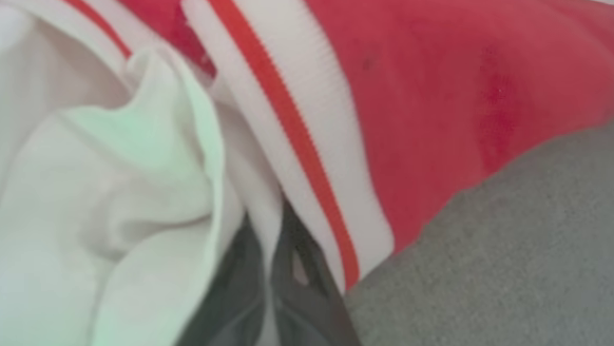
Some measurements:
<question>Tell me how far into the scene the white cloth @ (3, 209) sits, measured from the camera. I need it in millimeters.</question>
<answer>74 millimeters</answer>
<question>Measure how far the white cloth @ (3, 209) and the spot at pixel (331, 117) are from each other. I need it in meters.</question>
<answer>0.052 meters</answer>
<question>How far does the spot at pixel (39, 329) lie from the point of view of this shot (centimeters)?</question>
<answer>7.1 centimeters</answer>
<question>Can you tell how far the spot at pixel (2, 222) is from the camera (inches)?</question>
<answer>2.9 inches</answer>
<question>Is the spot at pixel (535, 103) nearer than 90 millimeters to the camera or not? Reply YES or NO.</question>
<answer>NO</answer>
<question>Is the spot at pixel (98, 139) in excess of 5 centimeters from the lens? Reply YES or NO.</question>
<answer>YES</answer>
